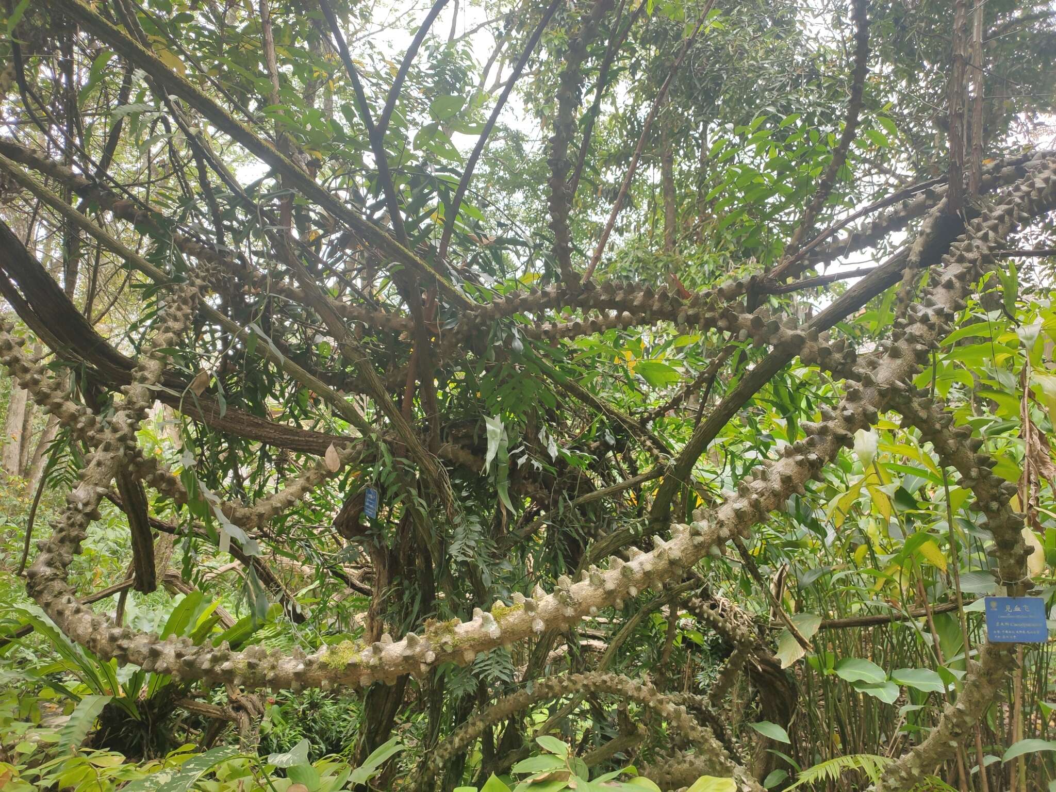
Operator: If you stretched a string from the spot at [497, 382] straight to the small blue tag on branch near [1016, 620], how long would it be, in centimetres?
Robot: 152.6 centimetres
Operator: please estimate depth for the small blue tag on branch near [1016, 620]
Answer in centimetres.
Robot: 173.6 centimetres
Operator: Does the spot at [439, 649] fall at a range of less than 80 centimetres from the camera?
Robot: no
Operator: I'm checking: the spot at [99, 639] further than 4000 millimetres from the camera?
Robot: no
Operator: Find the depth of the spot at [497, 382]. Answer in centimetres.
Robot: 237.2 centimetres
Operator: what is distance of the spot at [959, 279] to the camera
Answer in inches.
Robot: 72.0 inches
